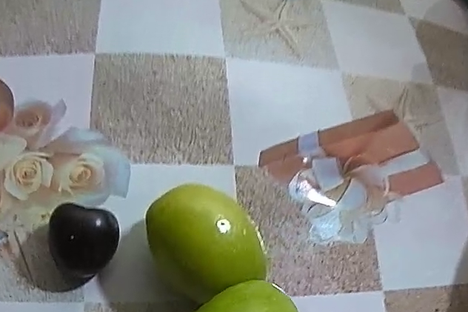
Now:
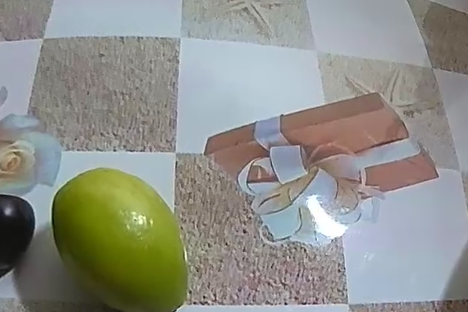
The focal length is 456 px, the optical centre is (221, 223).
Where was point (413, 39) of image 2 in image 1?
[417, 58]
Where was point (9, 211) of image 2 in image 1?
[99, 222]
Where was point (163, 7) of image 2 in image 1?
[205, 26]
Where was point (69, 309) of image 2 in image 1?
[156, 308]
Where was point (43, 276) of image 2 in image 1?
[128, 280]
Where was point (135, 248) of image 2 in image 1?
[231, 251]
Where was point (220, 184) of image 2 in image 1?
[274, 193]
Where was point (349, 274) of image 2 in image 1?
[381, 266]
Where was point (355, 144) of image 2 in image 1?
[378, 156]
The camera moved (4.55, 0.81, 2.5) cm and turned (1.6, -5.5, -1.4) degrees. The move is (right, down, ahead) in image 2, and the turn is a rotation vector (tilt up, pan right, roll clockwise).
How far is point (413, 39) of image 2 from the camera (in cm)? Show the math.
In image 1: (417, 58)
Lens distortion: too large to triangulate
Estimated depth ≈ 22.7 cm
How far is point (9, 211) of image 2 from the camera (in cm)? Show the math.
In image 1: (99, 222)
Lens distortion: too large to triangulate
Estimated depth ≈ 14.8 cm
